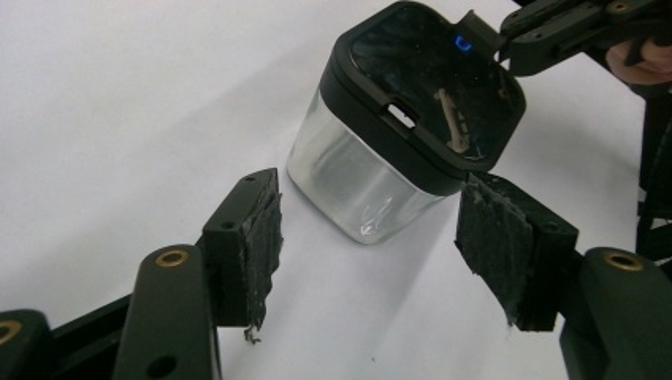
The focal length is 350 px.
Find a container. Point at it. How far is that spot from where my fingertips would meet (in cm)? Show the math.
Where the fingertips would meet: pixel (365, 213), depth ≈ 11.4 cm
Container: pixel (416, 108), depth ≈ 12.1 cm
Ahead = object depth − fingertip depth = 12.1 − 11.4 = 0.7 cm
Right of the fingertips ≈ 1.9 cm
Down from the fingertips ≈ -3.6 cm
Straight-line distance = √(ahead² + right² + down²) = √(0.7² + 1.9² + (-3.6)²) = 4.1 cm
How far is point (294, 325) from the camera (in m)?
0.155
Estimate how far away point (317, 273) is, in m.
0.171
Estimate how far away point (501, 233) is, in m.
0.082
